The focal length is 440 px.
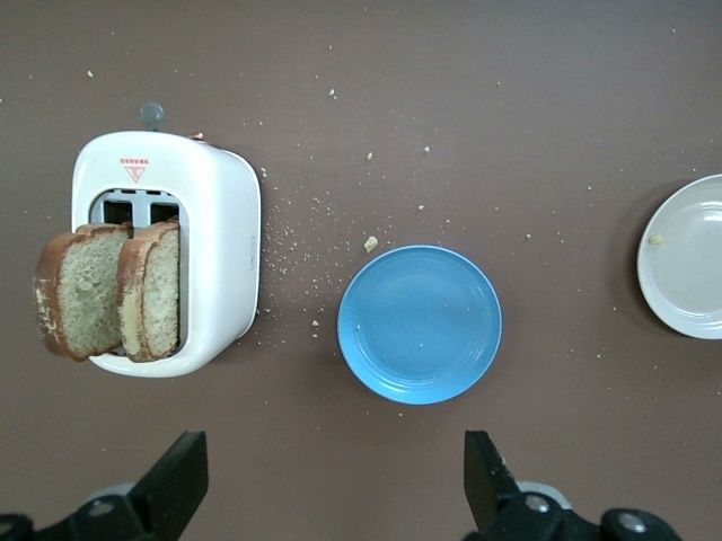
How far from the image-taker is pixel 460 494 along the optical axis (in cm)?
58.1

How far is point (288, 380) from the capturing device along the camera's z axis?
56.1cm

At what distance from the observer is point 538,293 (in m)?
0.541

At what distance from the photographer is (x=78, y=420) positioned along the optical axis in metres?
0.572

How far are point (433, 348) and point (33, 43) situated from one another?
0.597m

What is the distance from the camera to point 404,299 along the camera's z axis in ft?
1.766

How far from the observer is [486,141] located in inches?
20.33

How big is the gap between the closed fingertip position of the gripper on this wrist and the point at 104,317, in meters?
0.287

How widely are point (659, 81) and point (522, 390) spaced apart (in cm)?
40.2

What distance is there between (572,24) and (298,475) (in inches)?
25.58

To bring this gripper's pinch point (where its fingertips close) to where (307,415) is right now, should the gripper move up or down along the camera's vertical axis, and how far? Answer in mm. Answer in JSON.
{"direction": "down", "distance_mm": 120}

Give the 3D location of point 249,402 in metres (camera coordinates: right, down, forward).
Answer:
(-0.149, 0.165, 0.566)

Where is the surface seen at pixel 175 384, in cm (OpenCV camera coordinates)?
(-24.5, 14.2, 56.3)

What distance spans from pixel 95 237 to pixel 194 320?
103 millimetres

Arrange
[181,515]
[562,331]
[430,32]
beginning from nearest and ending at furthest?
[181,515], [430,32], [562,331]

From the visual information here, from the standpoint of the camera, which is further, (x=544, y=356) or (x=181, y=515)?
(x=544, y=356)

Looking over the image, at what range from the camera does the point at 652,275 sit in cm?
52.0

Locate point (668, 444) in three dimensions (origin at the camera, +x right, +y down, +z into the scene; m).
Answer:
(0.398, 0.222, 0.568)

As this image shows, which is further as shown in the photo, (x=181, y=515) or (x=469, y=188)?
(x=469, y=188)

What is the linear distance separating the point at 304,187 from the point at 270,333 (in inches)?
7.33

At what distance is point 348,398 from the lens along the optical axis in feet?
1.849

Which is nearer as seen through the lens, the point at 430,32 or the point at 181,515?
the point at 181,515

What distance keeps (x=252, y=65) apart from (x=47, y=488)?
0.616 m

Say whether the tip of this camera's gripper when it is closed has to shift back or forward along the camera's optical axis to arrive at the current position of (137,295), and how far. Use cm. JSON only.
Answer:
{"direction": "forward", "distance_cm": 15.9}

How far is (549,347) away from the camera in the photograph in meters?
0.551

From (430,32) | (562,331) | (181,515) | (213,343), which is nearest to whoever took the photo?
(181,515)

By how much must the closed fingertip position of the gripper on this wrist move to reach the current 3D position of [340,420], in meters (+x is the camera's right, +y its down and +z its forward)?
(-0.021, 0.127, 0.404)
